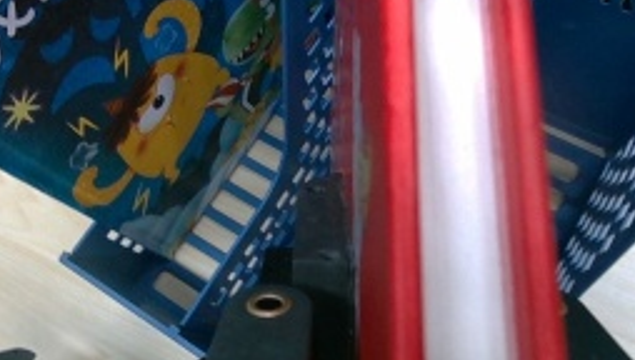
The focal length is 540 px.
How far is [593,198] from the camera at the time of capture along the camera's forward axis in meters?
0.340

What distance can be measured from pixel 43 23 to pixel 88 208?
0.110 metres

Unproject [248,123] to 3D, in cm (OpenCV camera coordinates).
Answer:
(-5.1, -4.1, 40.1)

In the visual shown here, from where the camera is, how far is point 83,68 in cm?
23.9

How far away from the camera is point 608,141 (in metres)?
0.372

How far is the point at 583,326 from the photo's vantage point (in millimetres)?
72

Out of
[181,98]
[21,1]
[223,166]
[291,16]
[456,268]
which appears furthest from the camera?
[223,166]

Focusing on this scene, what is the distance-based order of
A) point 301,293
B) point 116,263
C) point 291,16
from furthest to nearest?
point 116,263 → point 291,16 → point 301,293

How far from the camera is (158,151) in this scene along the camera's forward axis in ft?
1.038

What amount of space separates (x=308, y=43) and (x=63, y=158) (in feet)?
0.419

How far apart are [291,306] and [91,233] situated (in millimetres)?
274

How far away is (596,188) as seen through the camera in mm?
350

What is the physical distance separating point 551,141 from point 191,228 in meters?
0.268

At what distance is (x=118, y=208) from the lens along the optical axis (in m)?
0.309

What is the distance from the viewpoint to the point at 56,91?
0.759 ft

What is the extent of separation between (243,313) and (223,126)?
0.305m

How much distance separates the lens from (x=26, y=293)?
0.405m

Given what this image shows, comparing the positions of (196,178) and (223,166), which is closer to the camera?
(196,178)

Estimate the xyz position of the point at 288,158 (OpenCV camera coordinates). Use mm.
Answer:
(-16, -12, 311)

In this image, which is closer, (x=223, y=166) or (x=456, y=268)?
(x=456, y=268)

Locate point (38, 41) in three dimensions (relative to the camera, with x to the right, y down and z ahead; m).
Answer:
(-0.109, -0.055, 0.213)

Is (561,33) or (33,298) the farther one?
(33,298)

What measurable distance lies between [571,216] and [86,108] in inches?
12.01
